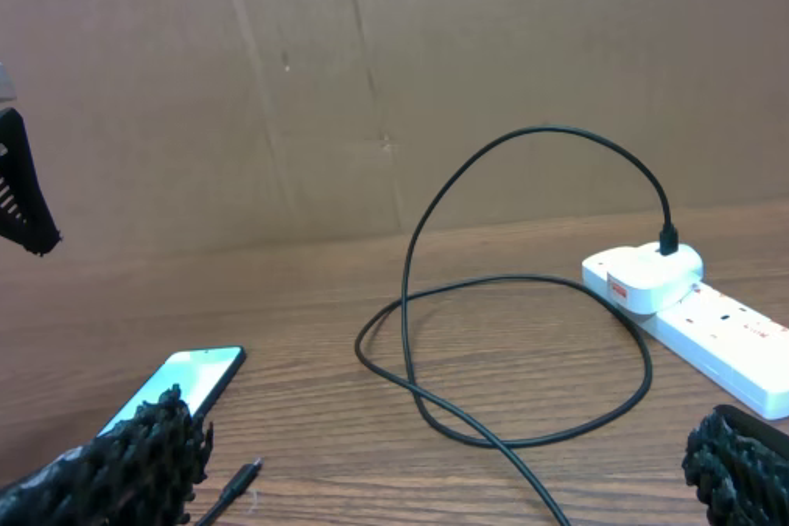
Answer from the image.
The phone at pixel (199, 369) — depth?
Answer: about 0.434 m
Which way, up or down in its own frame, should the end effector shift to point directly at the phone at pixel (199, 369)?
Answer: down
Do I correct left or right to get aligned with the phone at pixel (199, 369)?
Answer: left
